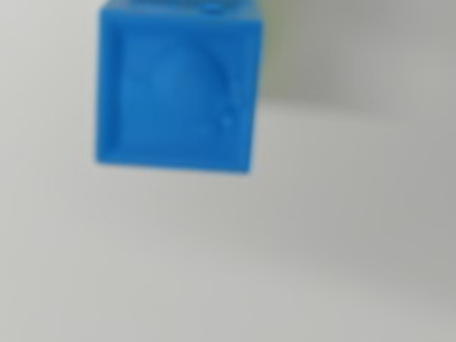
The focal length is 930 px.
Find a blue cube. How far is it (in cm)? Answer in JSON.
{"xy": [180, 48], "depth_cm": 31.0}
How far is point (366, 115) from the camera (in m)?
0.42
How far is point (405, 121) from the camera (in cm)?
42.1
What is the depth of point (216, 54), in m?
0.31
